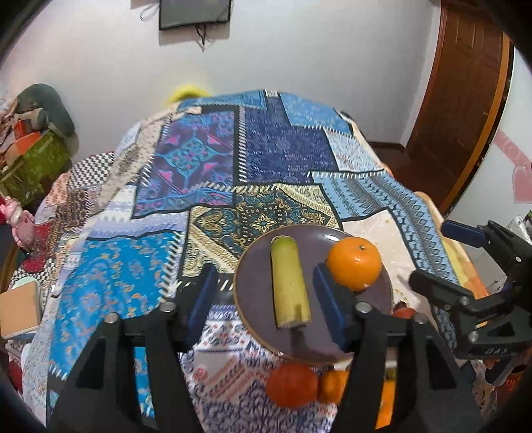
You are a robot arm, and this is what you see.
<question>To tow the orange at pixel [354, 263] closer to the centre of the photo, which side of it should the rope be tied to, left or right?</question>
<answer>left</answer>
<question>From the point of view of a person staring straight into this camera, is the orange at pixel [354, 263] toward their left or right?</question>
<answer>left</answer>
